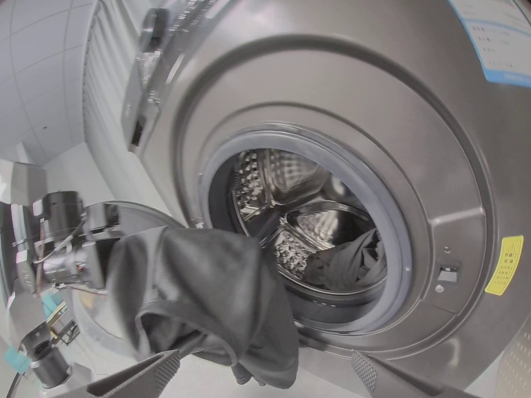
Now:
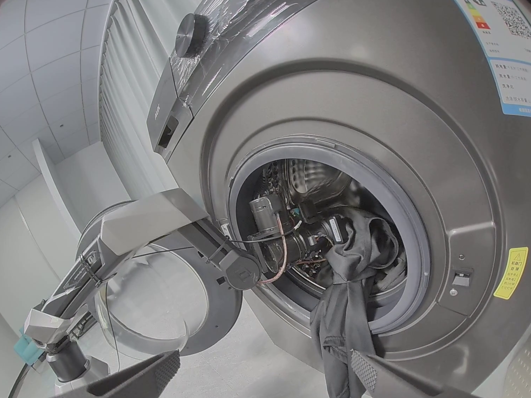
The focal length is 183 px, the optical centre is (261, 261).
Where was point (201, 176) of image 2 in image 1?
[172, 174]
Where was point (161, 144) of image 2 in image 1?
[134, 143]
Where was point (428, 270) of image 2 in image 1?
[410, 265]
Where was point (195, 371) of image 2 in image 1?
[184, 373]
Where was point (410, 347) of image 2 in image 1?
[395, 347]
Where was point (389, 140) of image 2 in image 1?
[359, 120]
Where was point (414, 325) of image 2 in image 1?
[398, 324]
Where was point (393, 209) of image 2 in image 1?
[368, 198]
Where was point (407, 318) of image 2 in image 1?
[390, 317]
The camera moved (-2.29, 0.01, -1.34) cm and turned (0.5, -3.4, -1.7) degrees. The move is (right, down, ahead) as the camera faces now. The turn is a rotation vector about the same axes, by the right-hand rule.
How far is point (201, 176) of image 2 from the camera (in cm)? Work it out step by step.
Match in image 1: (172, 174)
Lens distortion: too large to triangulate
Depth by eye ≈ 30.1 cm
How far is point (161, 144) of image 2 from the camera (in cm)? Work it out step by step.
Match in image 1: (134, 143)
Lens distortion: too large to triangulate
Depth by eye ≈ 32.0 cm
